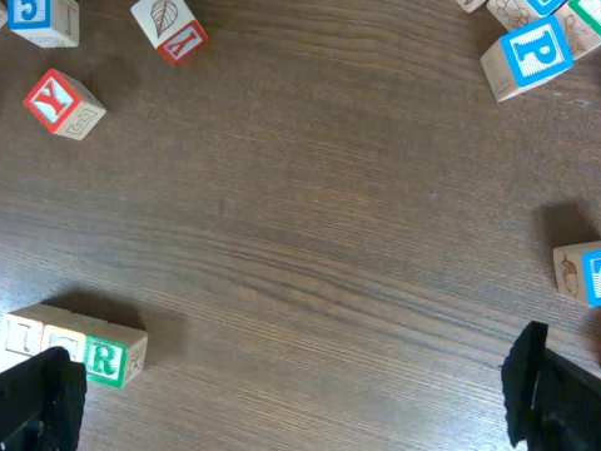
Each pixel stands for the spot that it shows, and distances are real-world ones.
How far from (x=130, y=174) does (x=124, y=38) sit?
9.4cm

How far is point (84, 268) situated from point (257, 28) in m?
0.206

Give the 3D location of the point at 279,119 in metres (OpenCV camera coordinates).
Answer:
(-0.014, -0.070, 0.267)

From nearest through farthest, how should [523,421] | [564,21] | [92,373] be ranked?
[523,421]
[564,21]
[92,373]

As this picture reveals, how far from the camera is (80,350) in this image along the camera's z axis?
0.253 m

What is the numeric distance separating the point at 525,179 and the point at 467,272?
0.067m

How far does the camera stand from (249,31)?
0.266 meters

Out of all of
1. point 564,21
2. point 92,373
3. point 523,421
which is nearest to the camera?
point 523,421

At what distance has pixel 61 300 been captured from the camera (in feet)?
0.932

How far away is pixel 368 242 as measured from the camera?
10.53 inches

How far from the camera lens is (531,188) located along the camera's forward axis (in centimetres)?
25.9

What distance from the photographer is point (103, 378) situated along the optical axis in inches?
9.95

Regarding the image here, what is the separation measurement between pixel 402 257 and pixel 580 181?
116mm

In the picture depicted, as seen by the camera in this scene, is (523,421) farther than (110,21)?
No

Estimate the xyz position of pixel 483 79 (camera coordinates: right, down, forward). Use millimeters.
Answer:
(113, -90, 258)

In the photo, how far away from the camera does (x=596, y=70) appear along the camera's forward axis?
0.830 feet

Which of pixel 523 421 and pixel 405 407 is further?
pixel 405 407

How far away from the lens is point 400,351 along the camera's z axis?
0.269 metres

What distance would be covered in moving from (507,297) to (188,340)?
0.212 meters

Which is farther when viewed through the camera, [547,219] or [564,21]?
[547,219]

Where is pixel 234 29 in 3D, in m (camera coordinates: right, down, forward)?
(-0.044, -0.130, 0.266)

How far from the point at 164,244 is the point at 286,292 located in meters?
0.090

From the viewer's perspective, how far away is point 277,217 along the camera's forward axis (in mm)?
270
